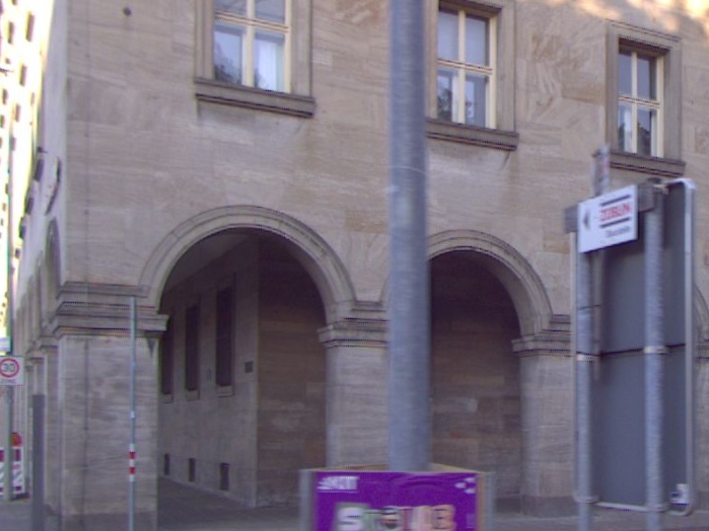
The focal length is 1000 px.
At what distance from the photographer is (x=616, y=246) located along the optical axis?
490 cm

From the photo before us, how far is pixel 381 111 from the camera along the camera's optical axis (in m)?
4.01

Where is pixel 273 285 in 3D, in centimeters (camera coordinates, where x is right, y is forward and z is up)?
(-145, 1953, -38)

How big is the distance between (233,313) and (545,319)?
6518 mm

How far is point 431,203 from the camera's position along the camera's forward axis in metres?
17.0

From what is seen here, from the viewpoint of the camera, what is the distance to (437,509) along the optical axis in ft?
11.9

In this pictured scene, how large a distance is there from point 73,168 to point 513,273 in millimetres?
7040

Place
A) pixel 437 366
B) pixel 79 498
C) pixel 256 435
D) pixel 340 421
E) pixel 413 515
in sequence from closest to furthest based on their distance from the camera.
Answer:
pixel 413 515
pixel 79 498
pixel 340 421
pixel 256 435
pixel 437 366

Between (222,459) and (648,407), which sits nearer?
(648,407)

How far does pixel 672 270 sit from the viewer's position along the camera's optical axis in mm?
4429

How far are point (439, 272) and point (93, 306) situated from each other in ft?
25.7

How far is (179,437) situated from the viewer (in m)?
25.9

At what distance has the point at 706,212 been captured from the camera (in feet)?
62.2

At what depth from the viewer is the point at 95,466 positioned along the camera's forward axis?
14783 millimetres

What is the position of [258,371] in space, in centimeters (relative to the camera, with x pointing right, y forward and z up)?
(-173, 1920, -191)

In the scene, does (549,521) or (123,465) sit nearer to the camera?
(123,465)

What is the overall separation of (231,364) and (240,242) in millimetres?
2352

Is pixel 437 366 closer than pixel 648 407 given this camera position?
No

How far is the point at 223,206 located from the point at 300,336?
4410 millimetres

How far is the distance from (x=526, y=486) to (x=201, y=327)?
9.40 meters

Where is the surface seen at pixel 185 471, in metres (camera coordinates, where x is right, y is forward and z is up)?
(-4.00, 24.97, -4.79)

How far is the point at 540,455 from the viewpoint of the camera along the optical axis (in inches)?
672

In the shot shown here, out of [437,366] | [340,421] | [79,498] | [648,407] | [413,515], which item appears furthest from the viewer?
[437,366]
